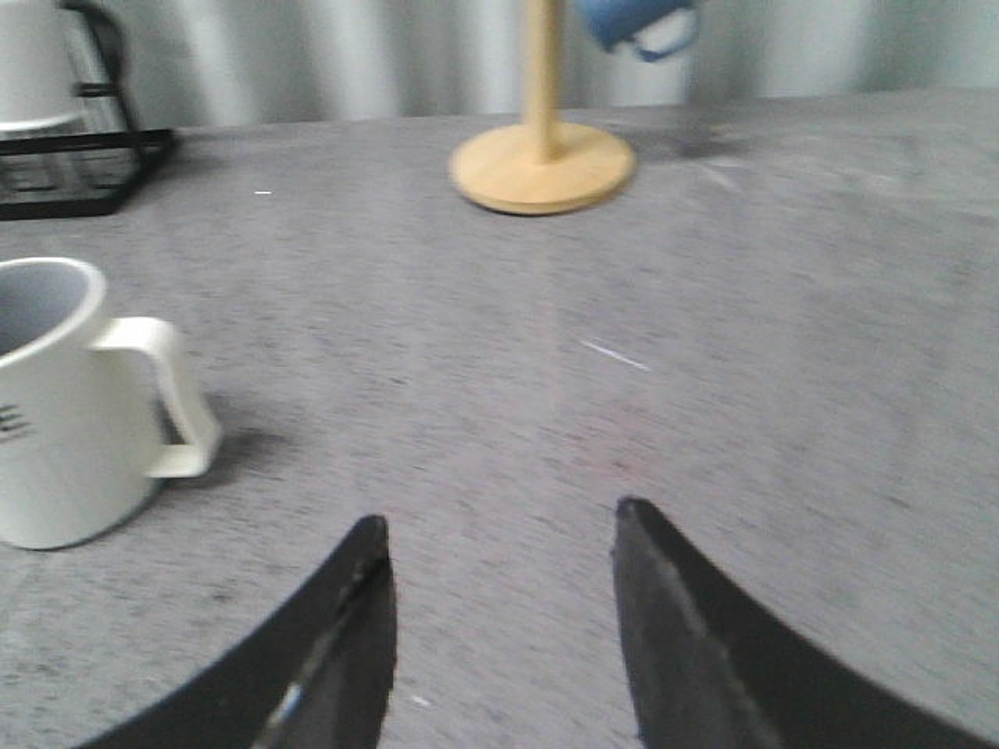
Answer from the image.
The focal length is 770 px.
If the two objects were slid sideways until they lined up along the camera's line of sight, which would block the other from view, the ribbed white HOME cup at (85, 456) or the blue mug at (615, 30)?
the ribbed white HOME cup
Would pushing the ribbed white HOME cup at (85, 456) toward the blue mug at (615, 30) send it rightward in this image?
yes
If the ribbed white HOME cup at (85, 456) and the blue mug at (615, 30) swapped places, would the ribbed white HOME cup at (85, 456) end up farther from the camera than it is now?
yes
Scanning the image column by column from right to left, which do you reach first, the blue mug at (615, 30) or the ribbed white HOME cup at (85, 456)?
the blue mug
